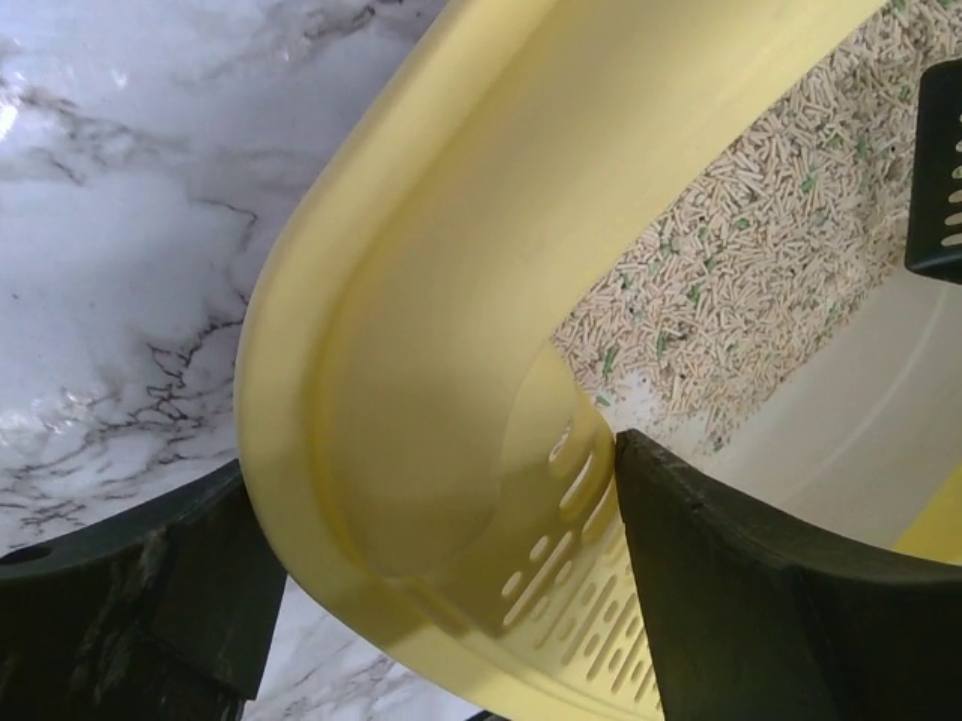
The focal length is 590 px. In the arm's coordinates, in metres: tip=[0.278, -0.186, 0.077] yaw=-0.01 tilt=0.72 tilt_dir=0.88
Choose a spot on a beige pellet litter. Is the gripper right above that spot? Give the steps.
Beige pellet litter: pixel (770, 251)
Where the gripper would land: (459, 441)
Offset right in the picture ≈ 0.177 m
Offset up in the picture ≈ 0.029 m
Picture right, in the arm's axes = (cos(yaw), sin(yaw)) = (cos(-0.01), sin(-0.01)) = (1.000, -0.010)
Picture up, in the arm's axes = (-sin(yaw), cos(yaw)) = (0.010, 1.000)
Move = offset right × picture right + offset up × picture up = 0.177 × (1.000, -0.010) + 0.029 × (0.010, 1.000) = (0.177, 0.027) m
New position = tip + move = (0.278, -0.186) + (0.177, 0.027) = (0.455, -0.159) m
Distance to move = √(0.177² + 0.027²) = 0.179 m
Lined up (within 0.02 m)? 0.179 ≥ 0.02, so no
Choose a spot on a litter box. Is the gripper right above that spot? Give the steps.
Litter box: pixel (426, 454)
Where the gripper would land: (459, 441)
Offset right in the picture ≈ -0.024 m
Offset up in the picture ≈ 0.020 m (as if seen from straight overhead; perspective puts the point's pixel below the landing spot)
Picture right, in the arm's axes = (cos(yaw), sin(yaw)) = (cos(-0.01), sin(-0.01)) = (1.000, -0.010)
Picture up, in the arm's axes = (-sin(yaw), cos(yaw)) = (0.010, 1.000)
Move = offset right × picture right + offset up × picture up = -0.024 × (1.000, -0.010) + 0.020 × (0.010, 1.000) = (-0.024, 0.020) m
New position = tip + move = (0.278, -0.186) + (-0.024, 0.020) = (0.254, -0.166) m
Distance to move = √((-0.024)² + 0.020²) = 0.031 m
Lined up (within 0.02 m)? 0.031 ≥ 0.02, so no
